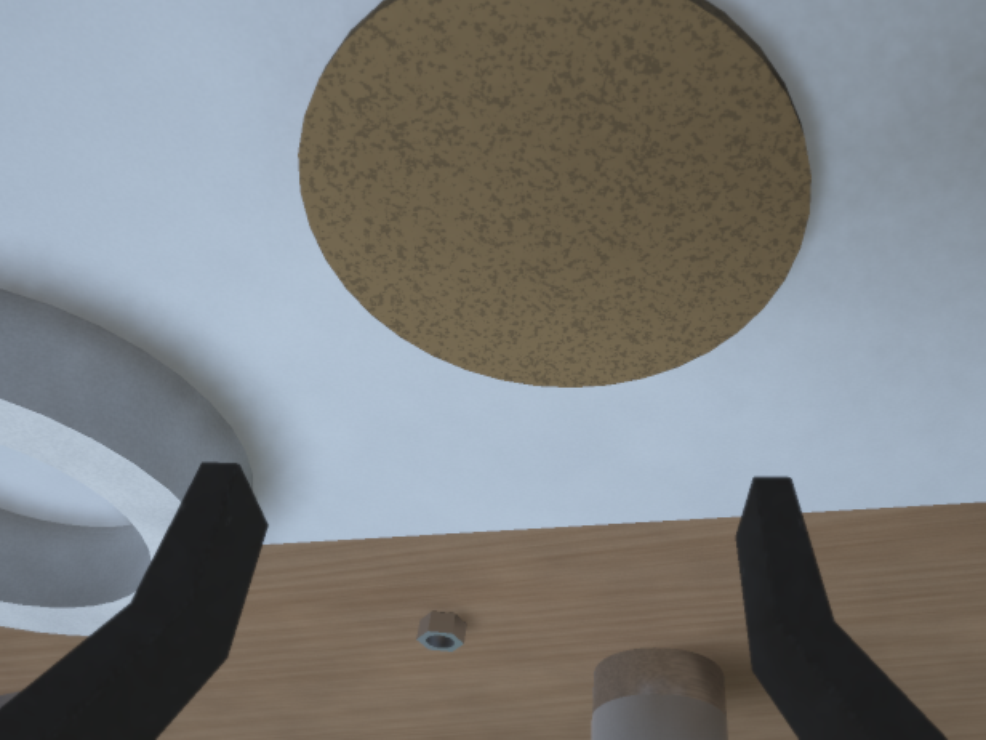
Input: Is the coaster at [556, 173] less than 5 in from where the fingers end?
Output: Yes.
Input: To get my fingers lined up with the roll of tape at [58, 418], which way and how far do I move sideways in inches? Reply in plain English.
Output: The lateral move that lines the hand up with the roll of tape is 3.5 in to the left.
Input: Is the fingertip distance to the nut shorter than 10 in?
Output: Yes.
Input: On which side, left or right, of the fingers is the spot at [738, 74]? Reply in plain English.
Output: The spot at [738, 74] is positioned to the gripper's right.
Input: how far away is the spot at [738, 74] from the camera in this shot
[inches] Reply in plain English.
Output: Measured from the camera, the spot at [738, 74] is 4.9 in away.
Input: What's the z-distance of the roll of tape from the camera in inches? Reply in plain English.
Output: The roll of tape lies at roughly 6.3 in from the camera.
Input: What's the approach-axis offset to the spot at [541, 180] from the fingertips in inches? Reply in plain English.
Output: The fingertips would draw even with the spot at [541, 180] after a forward move of 2.1 in.
